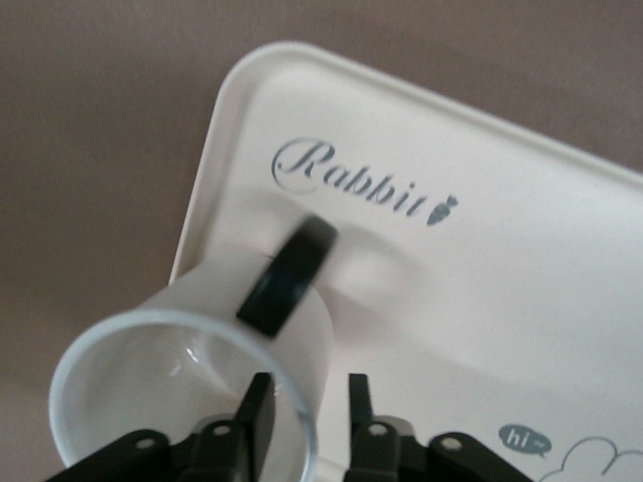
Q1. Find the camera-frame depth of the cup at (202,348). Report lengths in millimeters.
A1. 221mm, roughly.

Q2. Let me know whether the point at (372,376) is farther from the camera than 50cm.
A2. No.

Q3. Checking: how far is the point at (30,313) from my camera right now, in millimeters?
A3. Depth: 252mm.

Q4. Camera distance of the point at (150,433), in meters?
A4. Close to 0.113m.

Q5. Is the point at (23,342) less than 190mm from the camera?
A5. No.

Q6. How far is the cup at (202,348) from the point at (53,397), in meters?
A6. Estimated: 0.082m.

